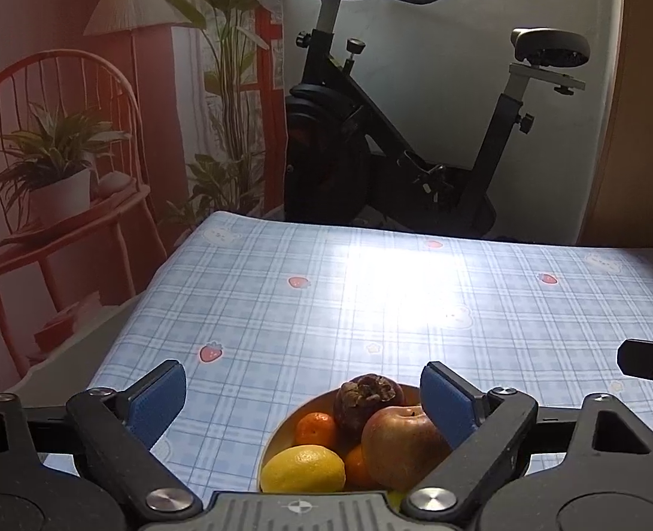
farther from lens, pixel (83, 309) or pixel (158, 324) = Pixel (83, 309)
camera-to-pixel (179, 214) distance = 40.8in
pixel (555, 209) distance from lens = 51.8in
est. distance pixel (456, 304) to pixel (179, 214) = 29.1in
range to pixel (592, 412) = 3.2in
